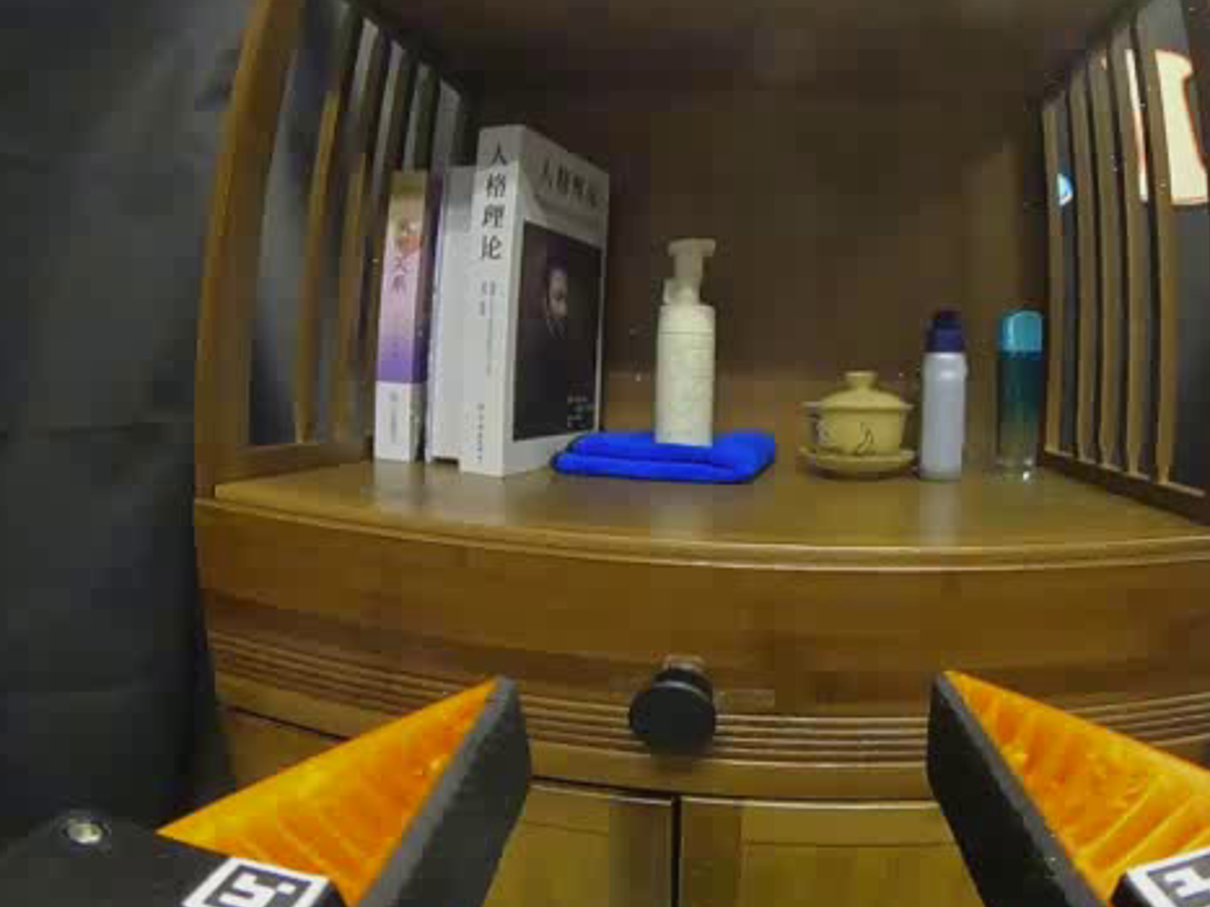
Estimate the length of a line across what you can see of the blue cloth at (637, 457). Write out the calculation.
Physical size ~ 15.3 cm
Edges: (555, 457), (773, 457)
Size in pixels = 773 - 555 = 218 px
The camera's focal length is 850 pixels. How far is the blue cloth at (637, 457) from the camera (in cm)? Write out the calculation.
Distance = focal length * physical size / size in pixels = 850 * 15.3 / 218 = 59.7 cm
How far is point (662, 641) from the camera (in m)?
0.36
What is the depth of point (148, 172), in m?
0.92
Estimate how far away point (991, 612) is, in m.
0.35
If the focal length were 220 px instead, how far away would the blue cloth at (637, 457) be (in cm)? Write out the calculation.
Distance = focal length * physical size / size in pixels = 220 * 15.3 / 218 = 15.4 cm
